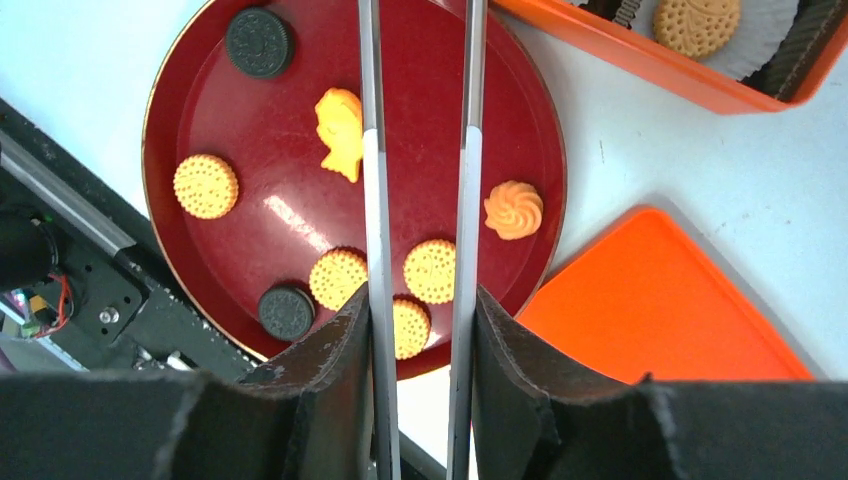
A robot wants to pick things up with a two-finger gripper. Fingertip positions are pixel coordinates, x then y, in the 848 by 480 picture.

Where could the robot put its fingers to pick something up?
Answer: [[195, 140], [224, 229]]

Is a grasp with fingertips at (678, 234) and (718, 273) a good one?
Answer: No

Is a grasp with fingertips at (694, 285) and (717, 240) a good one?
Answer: Yes

